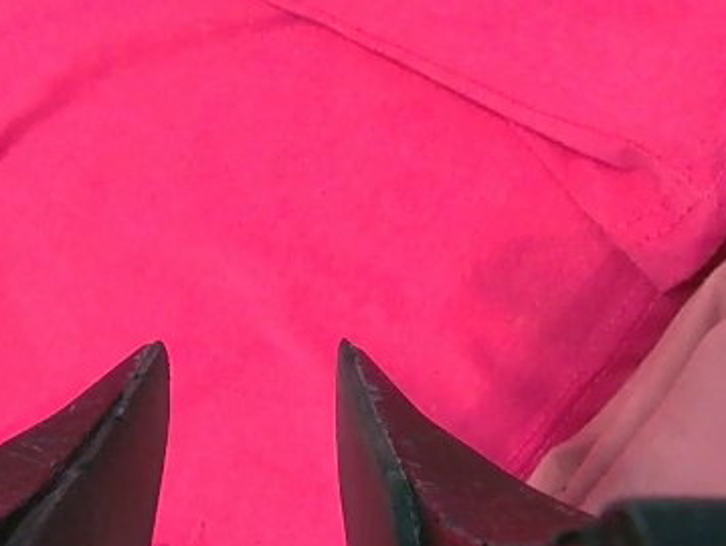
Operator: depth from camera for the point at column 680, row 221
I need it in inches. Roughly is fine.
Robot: 8
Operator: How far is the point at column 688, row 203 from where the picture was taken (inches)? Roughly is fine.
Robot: 8
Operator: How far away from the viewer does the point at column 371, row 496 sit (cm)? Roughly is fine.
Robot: 9
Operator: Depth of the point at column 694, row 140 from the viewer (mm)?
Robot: 204
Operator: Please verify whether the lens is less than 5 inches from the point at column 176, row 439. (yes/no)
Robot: No.
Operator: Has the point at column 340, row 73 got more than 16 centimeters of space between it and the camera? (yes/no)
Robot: Yes.
